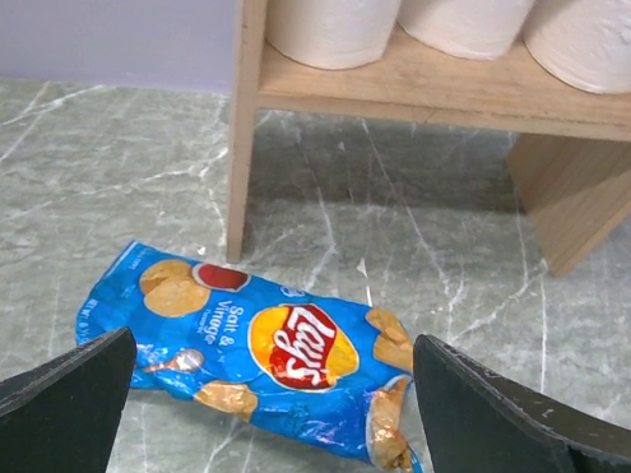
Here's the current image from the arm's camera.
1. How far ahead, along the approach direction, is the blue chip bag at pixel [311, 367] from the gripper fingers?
123 mm ahead.
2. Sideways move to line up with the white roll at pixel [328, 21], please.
28 mm to the right, roughly.
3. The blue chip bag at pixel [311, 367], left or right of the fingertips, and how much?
My estimate is 20 mm to the right.
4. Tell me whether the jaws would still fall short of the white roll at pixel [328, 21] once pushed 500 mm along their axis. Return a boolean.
False
